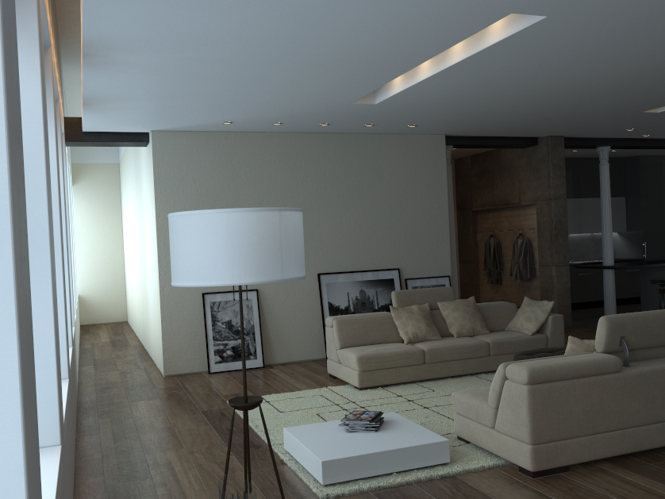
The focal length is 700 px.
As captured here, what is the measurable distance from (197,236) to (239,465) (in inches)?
88.0

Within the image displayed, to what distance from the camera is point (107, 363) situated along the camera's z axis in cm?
991

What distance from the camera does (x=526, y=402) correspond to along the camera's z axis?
4351mm

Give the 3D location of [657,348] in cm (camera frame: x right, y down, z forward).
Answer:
(235, 72, 501)

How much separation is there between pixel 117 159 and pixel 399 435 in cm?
1242

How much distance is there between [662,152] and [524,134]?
498cm

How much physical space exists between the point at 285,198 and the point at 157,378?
2735mm

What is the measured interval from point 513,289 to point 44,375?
9.62 m

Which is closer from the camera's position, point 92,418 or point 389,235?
point 92,418

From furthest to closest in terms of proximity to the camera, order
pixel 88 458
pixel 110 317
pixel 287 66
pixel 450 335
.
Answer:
pixel 110 317 → pixel 450 335 → pixel 287 66 → pixel 88 458

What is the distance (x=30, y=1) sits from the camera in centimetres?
323

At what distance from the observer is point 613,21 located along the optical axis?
4.87 m

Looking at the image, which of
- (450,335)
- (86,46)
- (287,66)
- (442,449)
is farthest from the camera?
(450,335)

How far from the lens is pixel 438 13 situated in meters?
4.55

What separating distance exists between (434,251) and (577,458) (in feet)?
18.3

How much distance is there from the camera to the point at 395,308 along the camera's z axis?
311 inches

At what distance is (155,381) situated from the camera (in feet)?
27.5

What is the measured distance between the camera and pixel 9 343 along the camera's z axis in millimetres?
1519

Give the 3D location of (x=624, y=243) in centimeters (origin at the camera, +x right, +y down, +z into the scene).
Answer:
(610, -13, 1444)

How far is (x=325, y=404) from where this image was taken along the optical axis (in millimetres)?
6603

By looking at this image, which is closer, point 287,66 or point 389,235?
point 287,66

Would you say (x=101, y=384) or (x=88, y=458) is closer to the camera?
(x=88, y=458)

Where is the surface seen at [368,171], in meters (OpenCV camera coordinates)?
(0.49, -1.06, 9.55)
